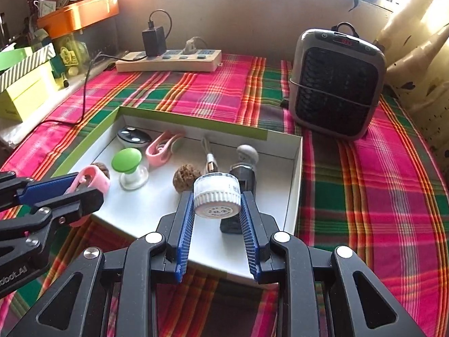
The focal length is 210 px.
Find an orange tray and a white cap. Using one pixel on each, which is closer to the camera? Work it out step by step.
Orange tray: at (77, 15), depth ≈ 37.6 cm
White cap: at (217, 193), depth ≈ 10.7 cm
Comparison: 10.7 < 37.6
Answer: white cap
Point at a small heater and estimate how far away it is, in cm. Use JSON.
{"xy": [338, 72], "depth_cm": 19.6}
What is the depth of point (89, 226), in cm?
17.5
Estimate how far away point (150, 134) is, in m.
0.27
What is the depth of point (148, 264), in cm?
6.3
